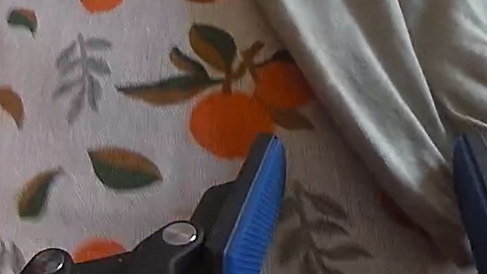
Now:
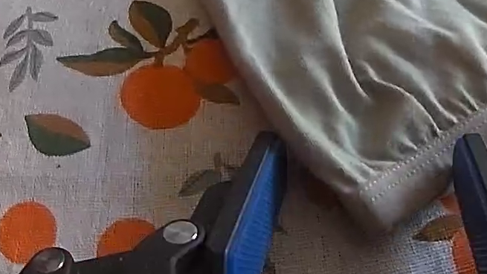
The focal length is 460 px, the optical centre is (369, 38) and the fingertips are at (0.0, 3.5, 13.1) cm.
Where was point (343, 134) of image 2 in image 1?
[428, 160]
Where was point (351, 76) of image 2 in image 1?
[430, 102]
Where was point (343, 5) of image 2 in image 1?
[413, 24]
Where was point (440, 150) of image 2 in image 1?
out of view
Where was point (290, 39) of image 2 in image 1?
[366, 62]
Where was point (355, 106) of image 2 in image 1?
[436, 134]
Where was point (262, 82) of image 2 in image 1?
[344, 107]
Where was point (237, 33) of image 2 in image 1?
[314, 57]
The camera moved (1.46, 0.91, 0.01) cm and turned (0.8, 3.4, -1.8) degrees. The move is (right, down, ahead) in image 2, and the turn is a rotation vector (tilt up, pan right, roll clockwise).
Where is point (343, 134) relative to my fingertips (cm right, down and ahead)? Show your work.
Match in image 1: (428, 160)
Lens distortion: small
Corrected for the turn = (428, 160) rotated by (-0.8, -3.4, 1.8) degrees = (397, 168)
Shift in x = 397 − 343 = 54 px
Pixels from centre = 397 − 369 = 28 px
Depth = (focal length × move right − pixels from centre × move ahead) / shift = (460 × 1.46 − 28 × 0.01) / 54 = (671.6 − 0.28) / 54 = 671.32 / 54 = 12.4 cm
Right of the camera = (x − centre x) × depth / focal length = (343 − 369) × 12.4 / 460 = -0.7 cm
Down from the camera = (y − centre y) × depth / focal length = (134 − 38) × 12.4 / 460 = 2.6 cm
Offset = (right, down, depth) − fingertips = (-0.7, 2.6, 12.4) − (0.0, 3.5, 13.1) = (-0.7, -0.9, -0.7) cm
Between the fingers? yes
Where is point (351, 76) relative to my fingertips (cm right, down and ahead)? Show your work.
Match in image 1: (430, 102)
Lens distortion: small
Corrected for the turn = (430, 102) rotated by (-0.8, -3.4, 1.8) degrees = (400, 110)
Shift in x = 400 − 351 = 49 px
Pixels from centre = 400 − 369 = 31 px
Depth = (focal length × move right − pixels from centre × move ahead) / shift = (460 × 1.46 − 31 × 0.01) / 49 = (671.6 − 0.31) / 49 = 671.29 / 49 = 13.7 cm
Right of the camera = (x − centre x) × depth / focal length = (351 − 369) × 13.7 / 460 = -0.5 cm
Down from the camera = (y − centre y) × depth / focal length = (76 − 38) × 13.7 / 460 = 1.1 cm
Offset = (right, down, depth) − fingertips = (-0.5, 1.1, 13.7) − (0.0, 3.5, 13.1) = (-0.5, -2.4, 0.6) cm
Between the fingers? no
